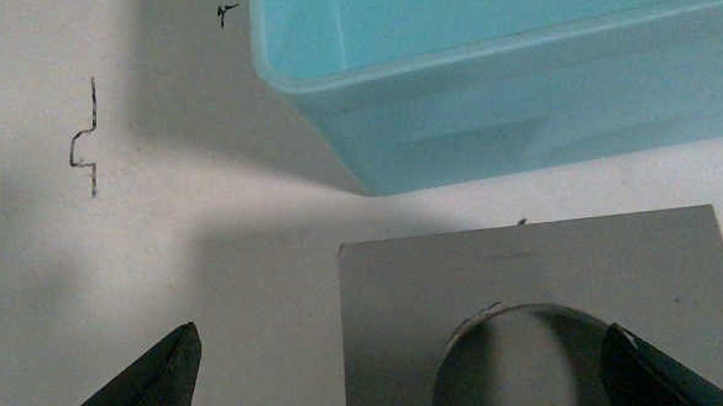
How much up or down, in end-effector terms, separates the jaws' aim from the box at pixel (452, 52)?
1) 48 mm down
2) 48 mm up
Answer: 2
What's the camera depth reading for the box at pixel (452, 52)?
1) 309 mm
2) 184 mm
3) 110 mm
Answer: 3
